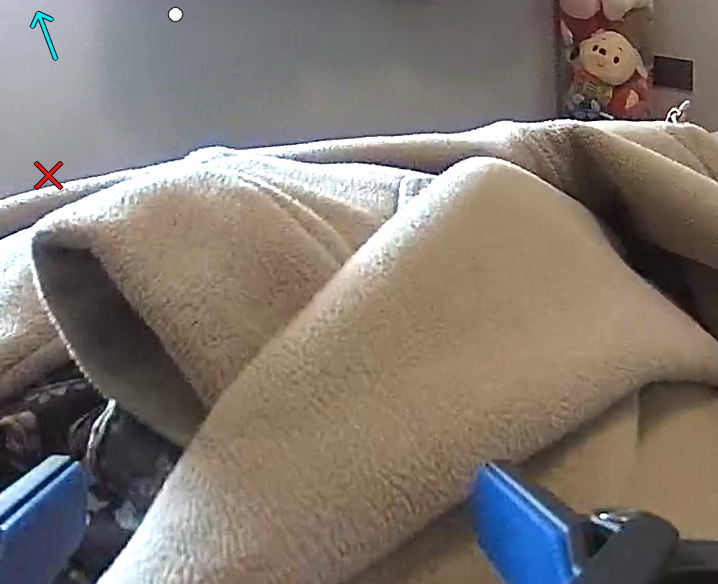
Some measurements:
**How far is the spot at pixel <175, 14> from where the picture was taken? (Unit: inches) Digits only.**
48.7

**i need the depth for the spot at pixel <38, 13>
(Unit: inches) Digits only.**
42.8

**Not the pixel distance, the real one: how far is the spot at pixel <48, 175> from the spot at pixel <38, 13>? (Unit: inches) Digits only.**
10.4

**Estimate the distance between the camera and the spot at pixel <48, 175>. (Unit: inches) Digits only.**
46.4

